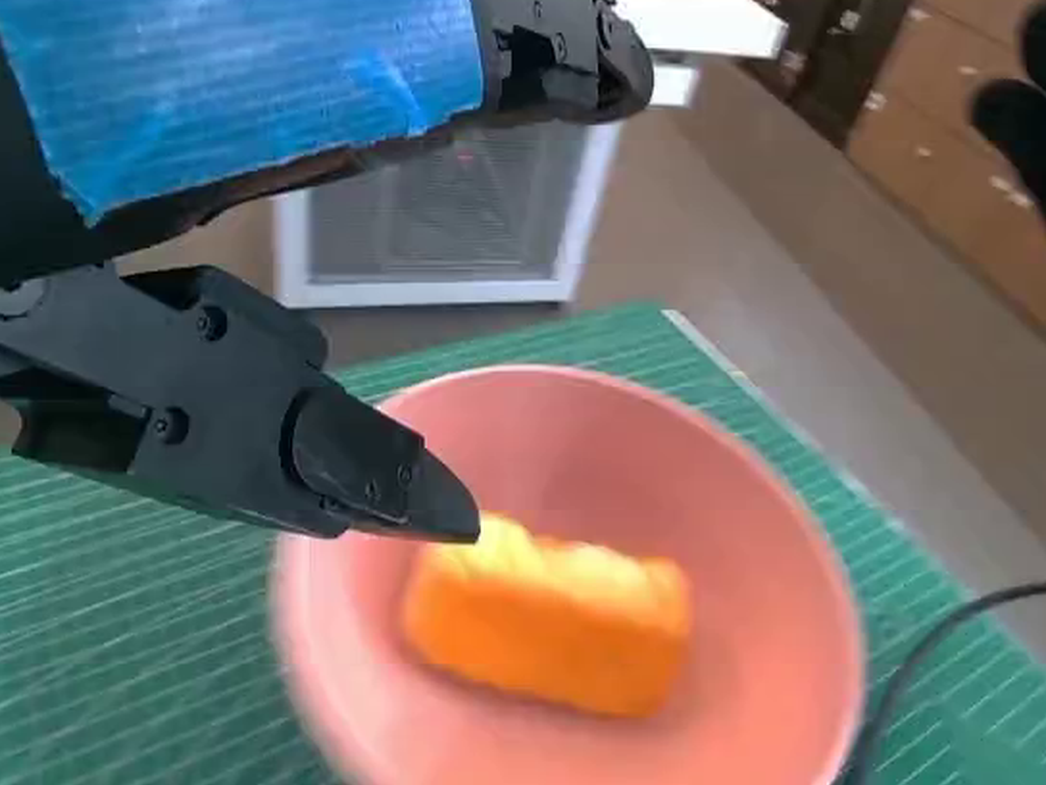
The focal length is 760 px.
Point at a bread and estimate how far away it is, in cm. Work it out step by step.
Pixel: (552, 614)
Opposite edges: (408, 579), (689, 651)
Span in pixels = √((689 - 408)² + (651 - 579)²) = 290 px
Real span ≈ 10.5 cm
Distance from the camera = focal length · real span / span in pixels = 760 · 10.5 / 290 = 27.5 cm
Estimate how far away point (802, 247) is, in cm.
213.2
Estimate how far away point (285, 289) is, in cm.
134.8
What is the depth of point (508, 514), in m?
0.340
